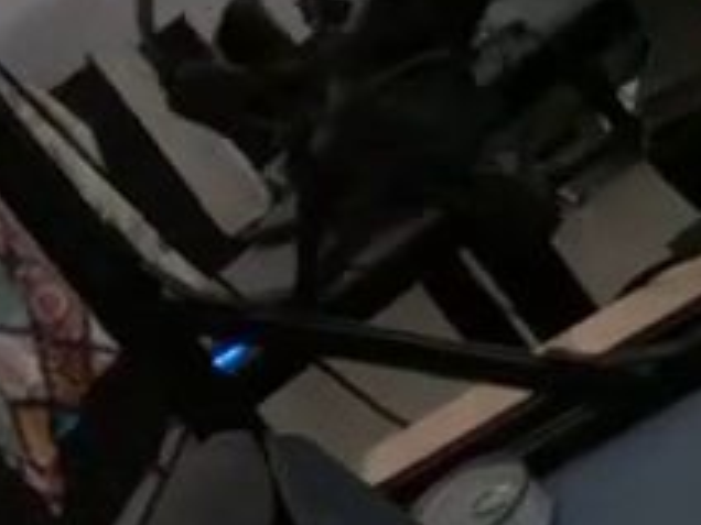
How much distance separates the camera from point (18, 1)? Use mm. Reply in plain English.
Looks like 4832 millimeters.
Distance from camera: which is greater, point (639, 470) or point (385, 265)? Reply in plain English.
Looks like point (385, 265).
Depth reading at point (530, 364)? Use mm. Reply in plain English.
Its depth is about 685 millimeters.
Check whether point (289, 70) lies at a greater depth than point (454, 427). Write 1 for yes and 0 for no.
0
